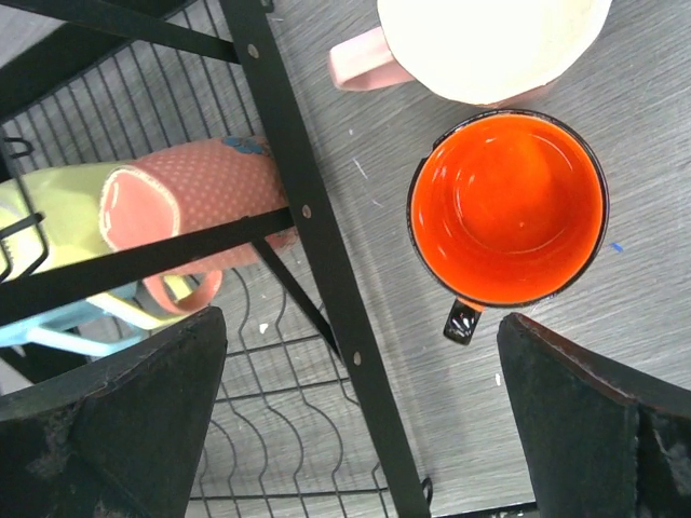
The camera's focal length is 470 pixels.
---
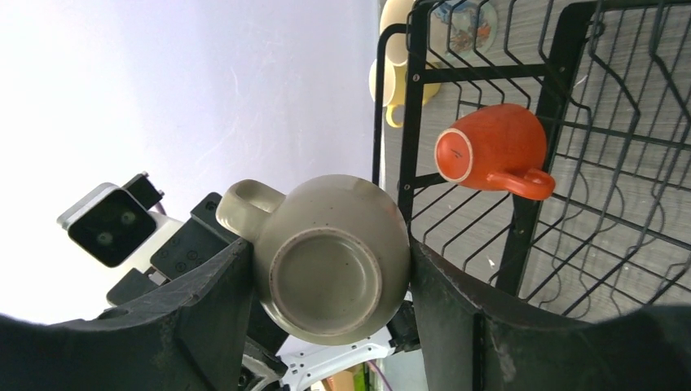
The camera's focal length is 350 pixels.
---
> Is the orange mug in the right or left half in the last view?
Right
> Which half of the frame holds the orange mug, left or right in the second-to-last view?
Right
